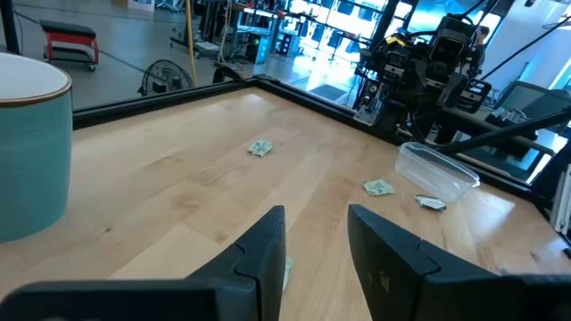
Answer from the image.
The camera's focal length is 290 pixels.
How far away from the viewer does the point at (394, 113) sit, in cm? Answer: 70.3 cm
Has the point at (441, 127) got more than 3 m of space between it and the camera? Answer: Nope
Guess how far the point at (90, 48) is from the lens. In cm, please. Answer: 274.4 cm
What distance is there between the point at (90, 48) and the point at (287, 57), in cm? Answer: 248.6 cm
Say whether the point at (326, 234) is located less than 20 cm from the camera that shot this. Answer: Nope
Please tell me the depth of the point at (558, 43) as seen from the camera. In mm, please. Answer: 2772 mm
